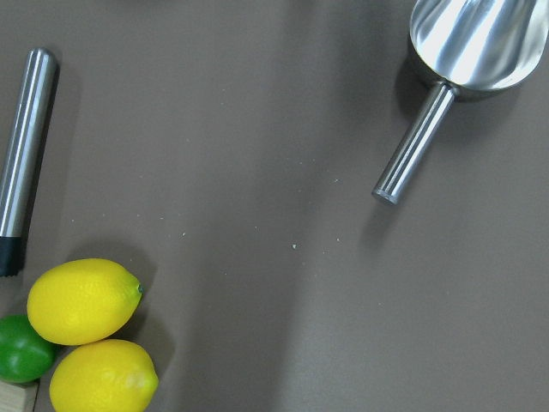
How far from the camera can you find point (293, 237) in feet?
1.106

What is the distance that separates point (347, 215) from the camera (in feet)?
1.088

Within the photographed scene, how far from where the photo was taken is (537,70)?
31.6 cm

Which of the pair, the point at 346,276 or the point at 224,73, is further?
the point at 224,73

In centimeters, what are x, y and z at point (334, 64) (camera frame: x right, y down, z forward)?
(5.0, -11.9, 33.8)

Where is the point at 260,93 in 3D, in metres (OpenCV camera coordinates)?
(-0.013, -0.097, 0.346)

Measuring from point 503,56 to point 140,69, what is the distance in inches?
11.88

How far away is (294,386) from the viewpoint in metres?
0.331

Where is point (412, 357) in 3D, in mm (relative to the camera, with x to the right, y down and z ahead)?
(110, 123, 320)

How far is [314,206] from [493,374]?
0.194 meters

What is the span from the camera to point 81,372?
29.5cm

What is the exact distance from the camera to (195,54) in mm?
355

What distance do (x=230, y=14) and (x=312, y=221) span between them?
198 millimetres

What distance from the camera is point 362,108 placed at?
0.334 metres

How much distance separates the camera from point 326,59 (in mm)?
340

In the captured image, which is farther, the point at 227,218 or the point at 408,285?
the point at 227,218

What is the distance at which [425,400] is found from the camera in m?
0.318

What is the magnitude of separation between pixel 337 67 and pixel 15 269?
0.336 m

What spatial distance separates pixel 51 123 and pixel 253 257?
0.752 feet

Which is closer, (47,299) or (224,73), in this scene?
(47,299)

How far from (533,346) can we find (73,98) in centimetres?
44.7
